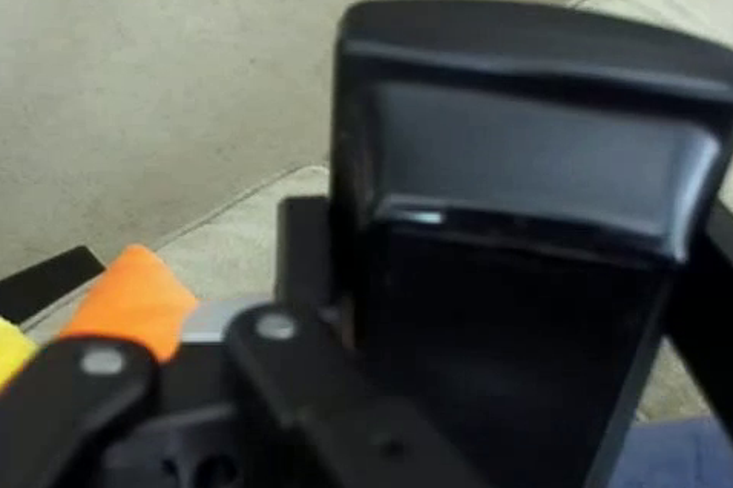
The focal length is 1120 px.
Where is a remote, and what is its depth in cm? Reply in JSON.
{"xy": [500, 359], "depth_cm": 15.2}
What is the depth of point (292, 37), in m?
1.61
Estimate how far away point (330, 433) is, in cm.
9.7
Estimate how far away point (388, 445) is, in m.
0.10
